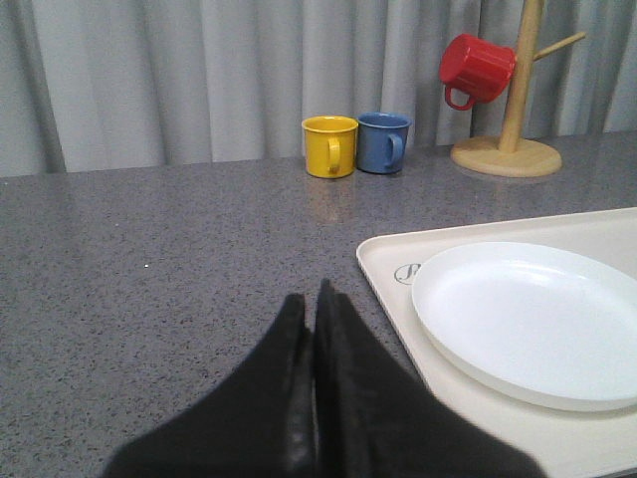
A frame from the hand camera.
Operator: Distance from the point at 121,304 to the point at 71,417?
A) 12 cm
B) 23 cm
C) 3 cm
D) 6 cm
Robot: A
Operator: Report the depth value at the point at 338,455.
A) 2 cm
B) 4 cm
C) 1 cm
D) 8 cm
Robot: D
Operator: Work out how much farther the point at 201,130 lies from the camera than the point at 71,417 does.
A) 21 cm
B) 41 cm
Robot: B
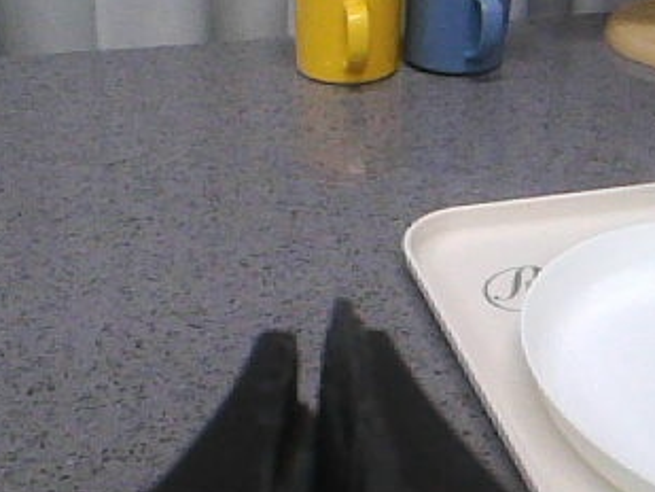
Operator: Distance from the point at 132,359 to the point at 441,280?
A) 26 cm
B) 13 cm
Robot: B
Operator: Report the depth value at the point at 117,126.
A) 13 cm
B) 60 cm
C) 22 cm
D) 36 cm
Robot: B
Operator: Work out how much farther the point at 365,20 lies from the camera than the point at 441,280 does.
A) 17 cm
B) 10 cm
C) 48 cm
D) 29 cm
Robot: A
